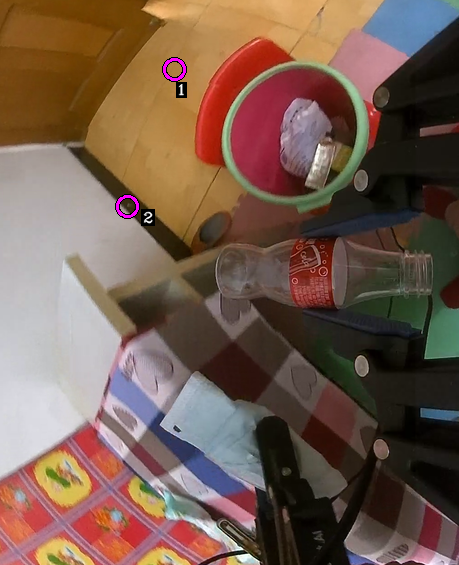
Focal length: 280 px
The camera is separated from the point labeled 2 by 119.9 cm.
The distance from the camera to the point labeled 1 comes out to 95.7 cm.
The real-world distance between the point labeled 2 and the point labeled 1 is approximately 67.1 cm.
